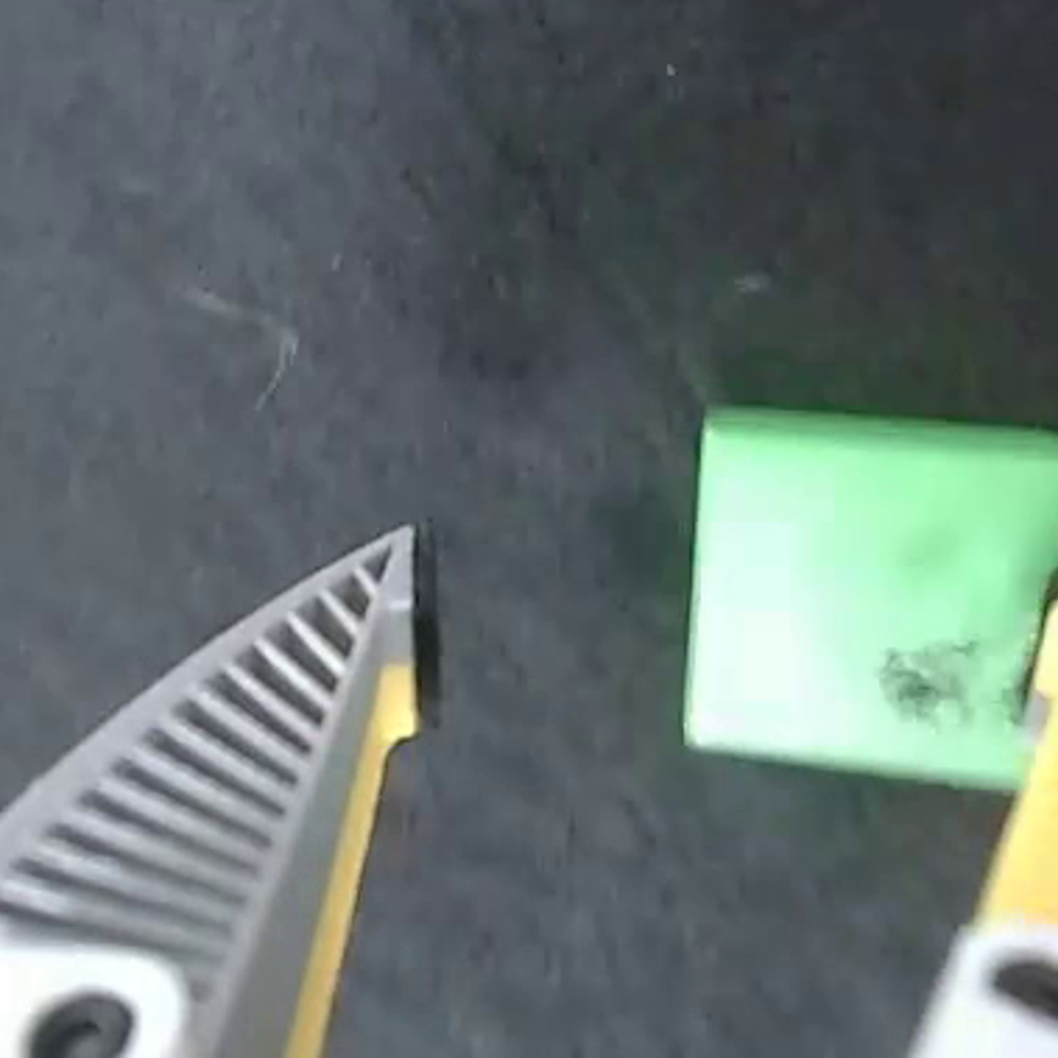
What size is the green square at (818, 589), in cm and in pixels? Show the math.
Physical size: about 3.3 cm
Endpoints: (695, 577), (1040, 611)
Apparent size = sqrt((1040 - 695)^2 + (611 - 577)^2) = 347 px
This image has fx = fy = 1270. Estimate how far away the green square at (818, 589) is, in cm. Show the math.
Depth = focal length * physical size / apparent size = 1270 * 3.3 / 347 = 12.1 cm
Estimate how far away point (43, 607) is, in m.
0.161
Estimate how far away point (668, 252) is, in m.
0.124
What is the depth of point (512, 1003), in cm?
15.3
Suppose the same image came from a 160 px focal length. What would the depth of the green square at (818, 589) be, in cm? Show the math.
Depth = focal length * physical size / apparent size = 160 * 3.3 / 347 = 1.5 cm
